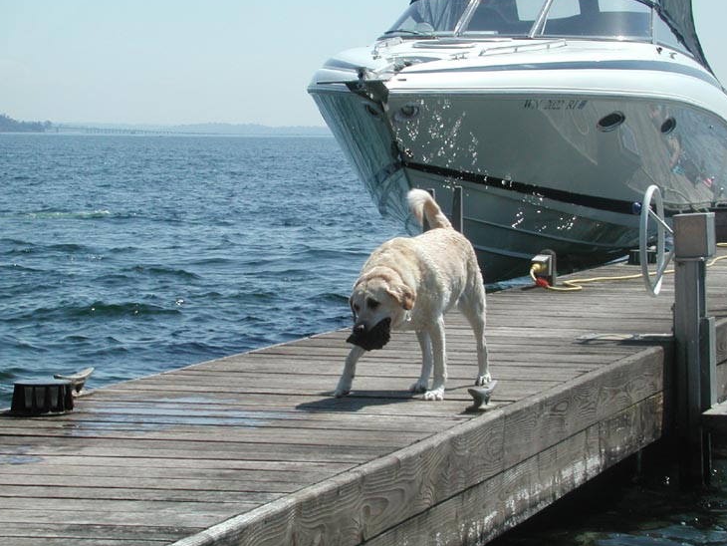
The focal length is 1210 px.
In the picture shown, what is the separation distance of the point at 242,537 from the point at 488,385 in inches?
85.9

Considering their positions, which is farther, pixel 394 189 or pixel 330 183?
pixel 330 183

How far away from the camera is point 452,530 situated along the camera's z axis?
5222mm

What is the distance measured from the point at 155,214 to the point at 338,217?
5.45 meters

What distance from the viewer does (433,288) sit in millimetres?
5894

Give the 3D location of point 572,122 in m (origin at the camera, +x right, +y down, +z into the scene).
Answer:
(2.18, -1.58, 12.69)

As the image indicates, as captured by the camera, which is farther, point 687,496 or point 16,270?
point 16,270

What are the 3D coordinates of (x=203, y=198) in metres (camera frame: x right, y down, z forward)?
(-5.99, -2.78, 45.55)

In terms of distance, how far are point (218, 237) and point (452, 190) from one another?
17001mm

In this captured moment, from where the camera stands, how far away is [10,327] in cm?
1573

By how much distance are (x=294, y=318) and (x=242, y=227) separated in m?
15.7

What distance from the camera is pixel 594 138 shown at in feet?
42.5

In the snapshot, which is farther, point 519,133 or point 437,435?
point 519,133

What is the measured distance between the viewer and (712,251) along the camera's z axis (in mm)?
7421

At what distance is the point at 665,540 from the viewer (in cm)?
694

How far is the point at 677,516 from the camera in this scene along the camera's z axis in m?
7.37

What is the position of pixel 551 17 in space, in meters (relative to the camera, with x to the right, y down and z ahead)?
(2.11, -2.87, 13.64)

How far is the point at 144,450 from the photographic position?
505cm

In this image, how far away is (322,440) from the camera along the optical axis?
5223mm

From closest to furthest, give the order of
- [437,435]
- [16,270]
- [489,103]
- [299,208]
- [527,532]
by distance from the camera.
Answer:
1. [437,435]
2. [527,532]
3. [489,103]
4. [16,270]
5. [299,208]

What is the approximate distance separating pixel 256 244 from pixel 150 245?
238 centimetres

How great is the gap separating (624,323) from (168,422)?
442 cm

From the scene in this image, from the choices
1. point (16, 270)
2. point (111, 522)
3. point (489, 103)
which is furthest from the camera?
point (16, 270)
